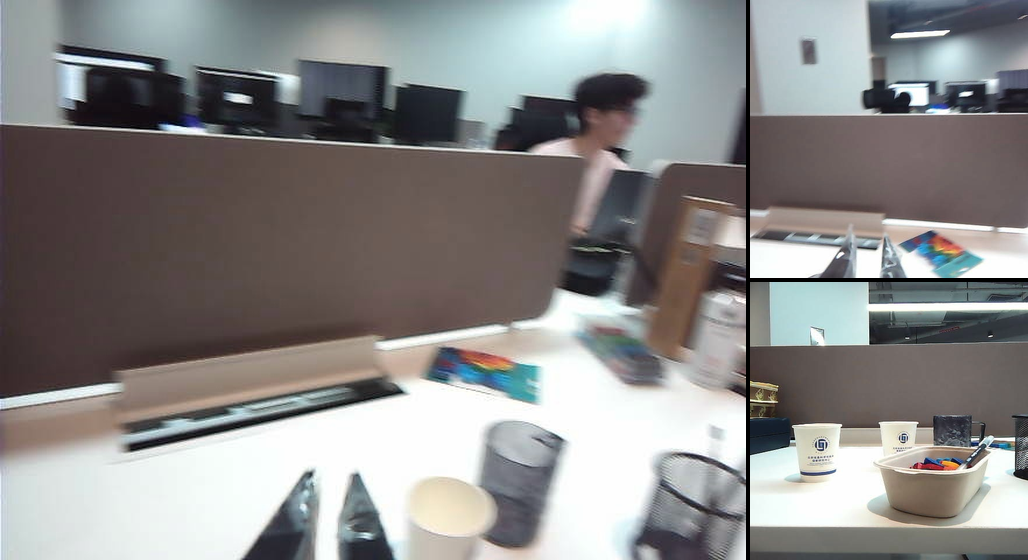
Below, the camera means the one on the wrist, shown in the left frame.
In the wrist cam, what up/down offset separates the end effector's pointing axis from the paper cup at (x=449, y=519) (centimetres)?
34.3 down
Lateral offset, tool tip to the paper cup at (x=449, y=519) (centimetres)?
6.7 right
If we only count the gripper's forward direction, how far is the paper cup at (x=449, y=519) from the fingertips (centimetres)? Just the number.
25.3
